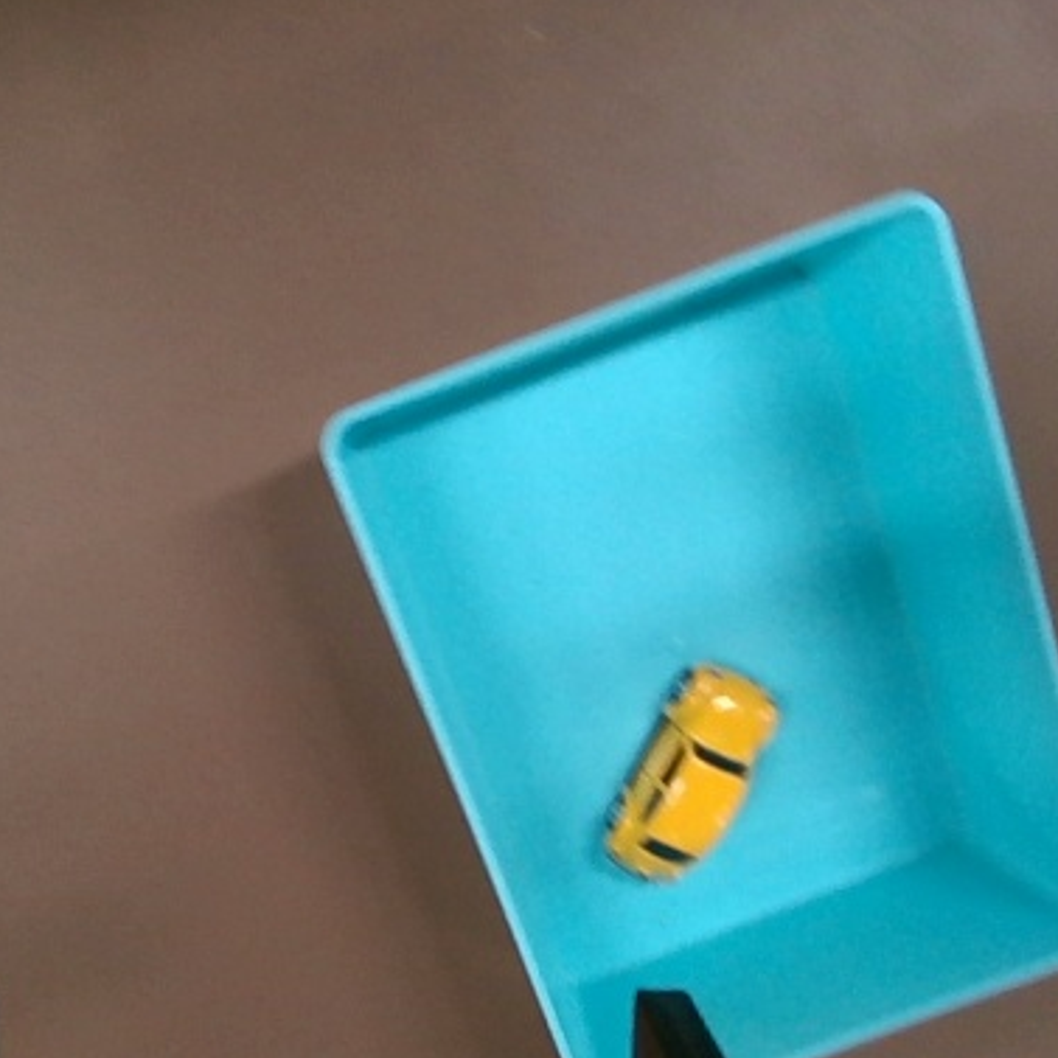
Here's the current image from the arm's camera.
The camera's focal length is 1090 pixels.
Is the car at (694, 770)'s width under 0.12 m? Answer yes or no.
Yes
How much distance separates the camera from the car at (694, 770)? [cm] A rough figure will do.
Seen from the camera, the car at (694, 770) lies at a depth of 50 cm.
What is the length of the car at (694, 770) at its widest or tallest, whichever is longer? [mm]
At its longest, the car at (694, 770) measures roughly 108 mm.
